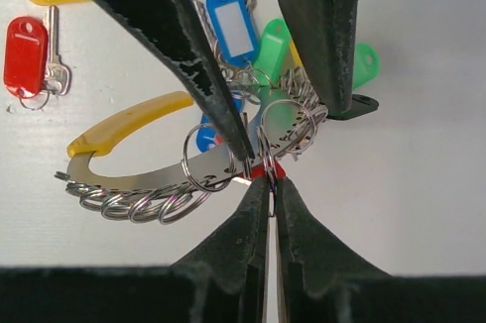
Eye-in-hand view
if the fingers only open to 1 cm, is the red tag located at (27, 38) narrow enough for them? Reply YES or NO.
NO.

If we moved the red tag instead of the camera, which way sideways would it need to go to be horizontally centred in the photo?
Right.

